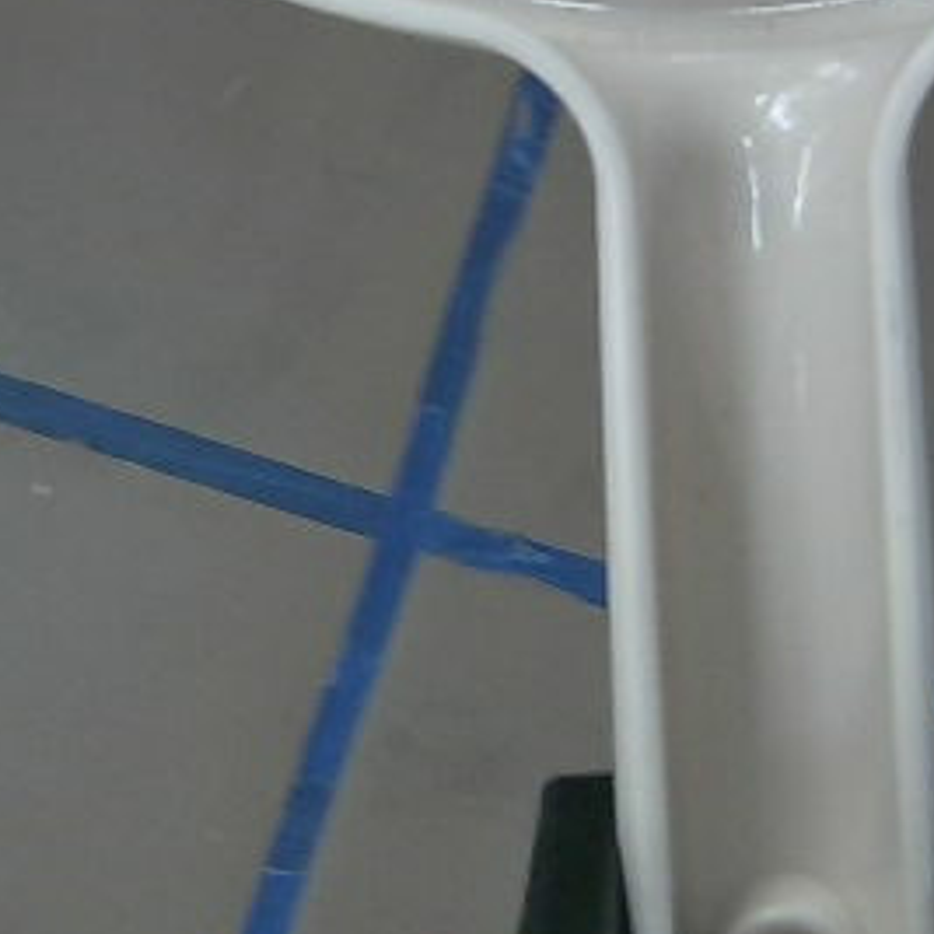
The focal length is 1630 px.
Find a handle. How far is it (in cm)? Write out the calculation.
Position in the image: (778, 767)
Edge pixels: (612, 589), (927, 578)
Size in the image = √((927 − 612)² + (589 − 578)²) = 315 px
Actual size ≈ 2.8 cm
Distance from the camera = focal length × actual size ÷ size in the image = 1630 × 2.8 ÷ 315 = 14.5 cm
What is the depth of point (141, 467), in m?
0.346
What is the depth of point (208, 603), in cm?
35.3
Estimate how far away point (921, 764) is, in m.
0.140
